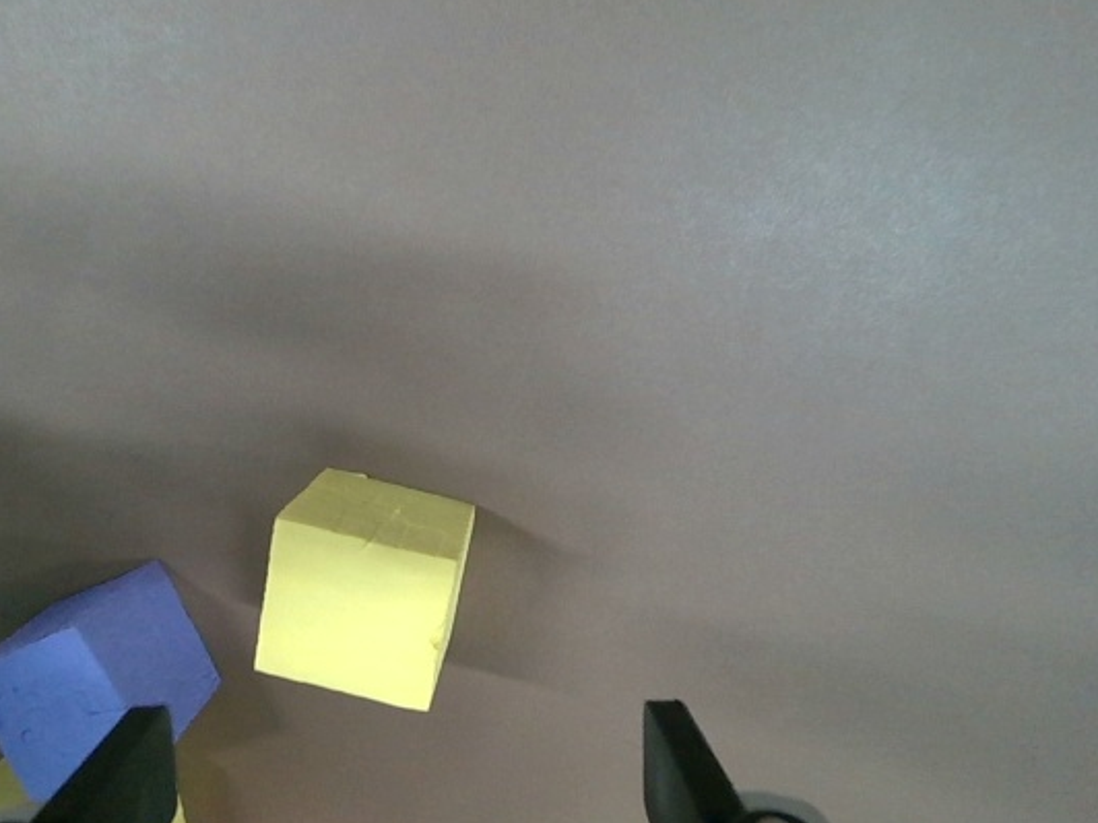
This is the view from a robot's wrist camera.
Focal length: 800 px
depth reading for the yellow block seen at (368,553) (centimetres) ... 26
depth reading for the sky blue block seen at (112,650) (centimetres) ... 30
the yellow block seen at (368,553) grip opening (centimetres) ... 6
